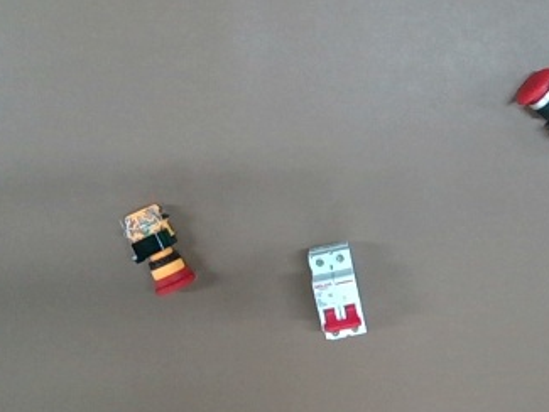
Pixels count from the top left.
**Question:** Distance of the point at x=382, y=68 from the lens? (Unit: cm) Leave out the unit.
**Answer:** 56

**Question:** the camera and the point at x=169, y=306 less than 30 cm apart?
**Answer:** no

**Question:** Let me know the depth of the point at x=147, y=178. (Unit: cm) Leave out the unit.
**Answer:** 60

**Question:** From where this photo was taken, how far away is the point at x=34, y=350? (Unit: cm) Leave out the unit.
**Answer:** 63

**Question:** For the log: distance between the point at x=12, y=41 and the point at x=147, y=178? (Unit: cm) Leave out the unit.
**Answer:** 16

